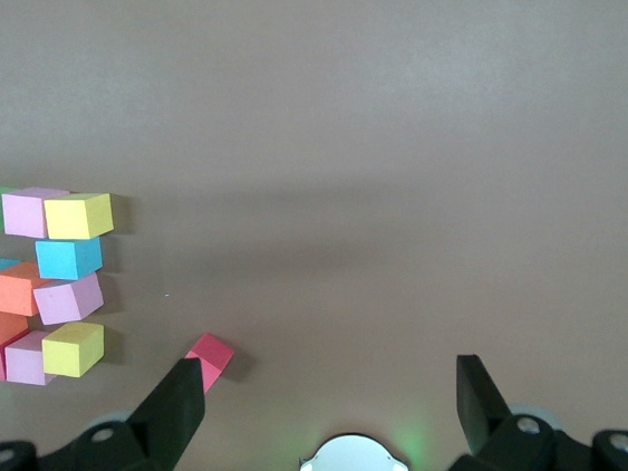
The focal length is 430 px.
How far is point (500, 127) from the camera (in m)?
0.625
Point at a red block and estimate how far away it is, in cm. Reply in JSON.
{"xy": [209, 357], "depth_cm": 67.8}
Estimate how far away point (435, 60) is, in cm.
61.2
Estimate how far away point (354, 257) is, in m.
0.676
